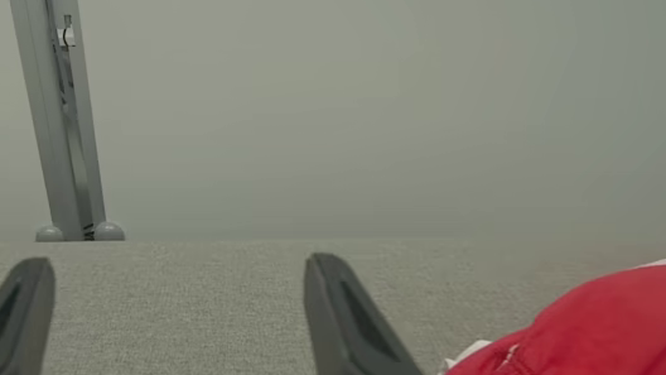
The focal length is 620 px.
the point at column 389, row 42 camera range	70.9 centimeters.
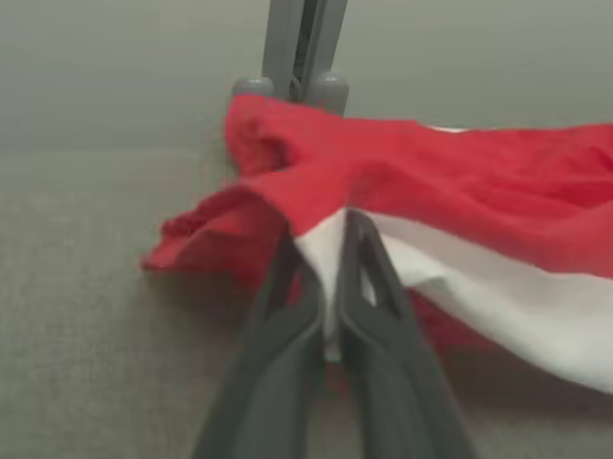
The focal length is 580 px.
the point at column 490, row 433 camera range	17.5 centimeters.
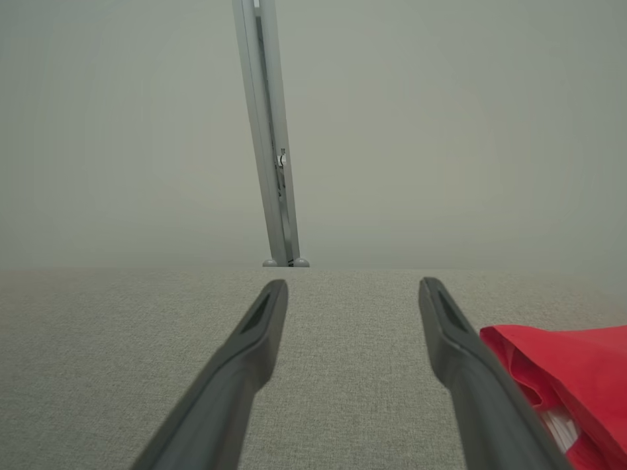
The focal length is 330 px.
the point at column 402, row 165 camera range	68.3 centimeters.
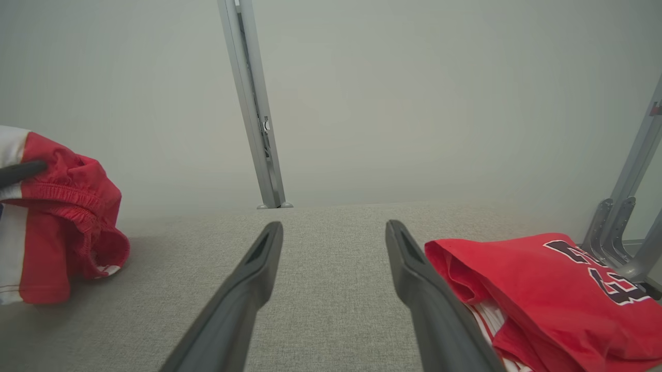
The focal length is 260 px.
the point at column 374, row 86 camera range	63.6 centimeters.
